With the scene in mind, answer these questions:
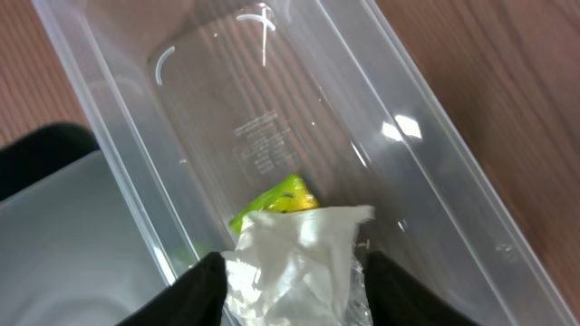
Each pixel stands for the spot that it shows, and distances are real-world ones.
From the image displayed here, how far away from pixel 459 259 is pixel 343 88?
15.5cm

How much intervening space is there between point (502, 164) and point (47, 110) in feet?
1.15

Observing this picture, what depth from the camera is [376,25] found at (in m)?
0.24

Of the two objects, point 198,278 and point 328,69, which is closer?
point 198,278

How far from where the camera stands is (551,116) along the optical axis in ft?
0.79

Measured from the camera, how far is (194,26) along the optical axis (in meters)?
0.23

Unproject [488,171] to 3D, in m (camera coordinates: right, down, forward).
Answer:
(0.153, 0.006, 0.229)

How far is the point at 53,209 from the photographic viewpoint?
20.3 centimetres

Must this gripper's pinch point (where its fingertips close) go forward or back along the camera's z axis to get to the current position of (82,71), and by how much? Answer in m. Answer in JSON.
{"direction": "forward", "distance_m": 0.028}

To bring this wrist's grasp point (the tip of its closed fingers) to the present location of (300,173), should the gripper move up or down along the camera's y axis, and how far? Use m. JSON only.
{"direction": "up", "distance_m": 0.027}

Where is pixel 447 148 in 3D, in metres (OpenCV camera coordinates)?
(0.121, -0.012, 0.229)

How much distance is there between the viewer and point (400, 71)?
9.23 inches

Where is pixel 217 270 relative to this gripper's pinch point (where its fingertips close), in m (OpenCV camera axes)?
(-0.022, -0.001, -0.006)

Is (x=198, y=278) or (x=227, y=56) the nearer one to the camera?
(x=198, y=278)

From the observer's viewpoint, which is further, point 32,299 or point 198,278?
point 32,299

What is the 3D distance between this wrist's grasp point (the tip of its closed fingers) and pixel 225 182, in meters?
0.13

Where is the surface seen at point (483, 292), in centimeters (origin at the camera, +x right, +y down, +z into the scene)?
(14.0, 9.4, 21.4)

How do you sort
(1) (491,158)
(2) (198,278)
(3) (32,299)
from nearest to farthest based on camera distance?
(2) (198,278), (3) (32,299), (1) (491,158)

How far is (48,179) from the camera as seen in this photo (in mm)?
205

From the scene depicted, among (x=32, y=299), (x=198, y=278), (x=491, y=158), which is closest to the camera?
(x=198, y=278)

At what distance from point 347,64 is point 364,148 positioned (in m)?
0.07

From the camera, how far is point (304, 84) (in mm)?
228

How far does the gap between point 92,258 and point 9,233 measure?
0.06 meters

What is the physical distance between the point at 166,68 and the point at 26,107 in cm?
10.4

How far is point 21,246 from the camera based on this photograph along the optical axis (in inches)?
7.80

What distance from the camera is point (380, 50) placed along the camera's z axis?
0.23 meters

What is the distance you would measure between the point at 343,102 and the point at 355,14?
76 millimetres
